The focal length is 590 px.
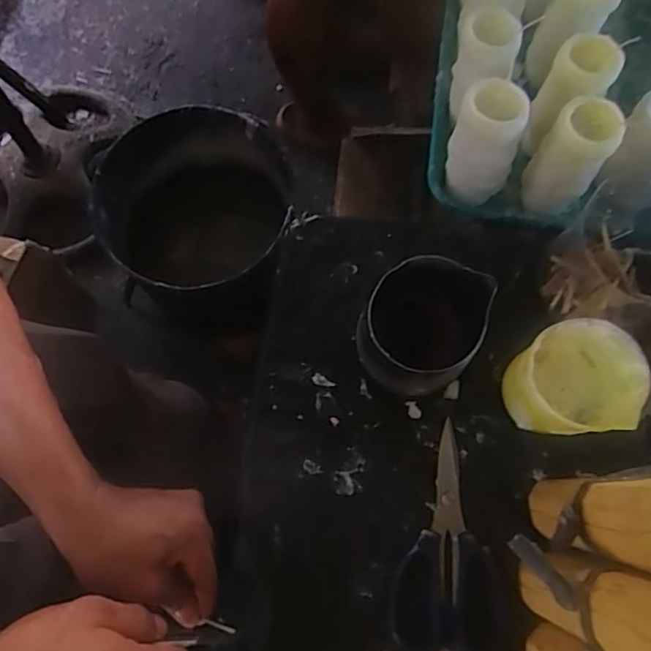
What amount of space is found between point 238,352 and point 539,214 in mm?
821

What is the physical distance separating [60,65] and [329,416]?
1.53 m

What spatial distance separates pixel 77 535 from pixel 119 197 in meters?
0.89

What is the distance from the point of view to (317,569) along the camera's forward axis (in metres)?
0.43

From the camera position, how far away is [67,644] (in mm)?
326

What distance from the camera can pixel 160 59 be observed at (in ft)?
5.10

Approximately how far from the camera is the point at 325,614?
1.401 feet

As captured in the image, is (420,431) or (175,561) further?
(420,431)

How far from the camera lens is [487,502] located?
1.475ft

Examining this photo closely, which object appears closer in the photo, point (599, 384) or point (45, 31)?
point (599, 384)

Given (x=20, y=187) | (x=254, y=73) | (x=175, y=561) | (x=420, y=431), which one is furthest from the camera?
(x=254, y=73)

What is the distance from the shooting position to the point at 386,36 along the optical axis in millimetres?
1289

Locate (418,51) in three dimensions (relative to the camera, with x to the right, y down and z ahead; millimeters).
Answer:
(200, -587, 1256)

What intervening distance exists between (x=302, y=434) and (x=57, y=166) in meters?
1.16

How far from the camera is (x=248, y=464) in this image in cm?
45.4

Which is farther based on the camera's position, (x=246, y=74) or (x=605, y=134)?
(x=246, y=74)

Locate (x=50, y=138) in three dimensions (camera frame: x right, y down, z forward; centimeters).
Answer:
(-65.1, -44.2, 138.6)

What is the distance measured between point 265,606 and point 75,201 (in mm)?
1196

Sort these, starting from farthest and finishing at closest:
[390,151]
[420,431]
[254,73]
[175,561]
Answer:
[254,73], [390,151], [420,431], [175,561]

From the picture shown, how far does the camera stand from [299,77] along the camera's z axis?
1369 millimetres

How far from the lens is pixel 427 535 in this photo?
0.44 metres

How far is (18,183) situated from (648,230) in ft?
4.34

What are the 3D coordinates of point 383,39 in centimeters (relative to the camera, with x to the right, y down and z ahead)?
(12.9, -63.3, 129.6)
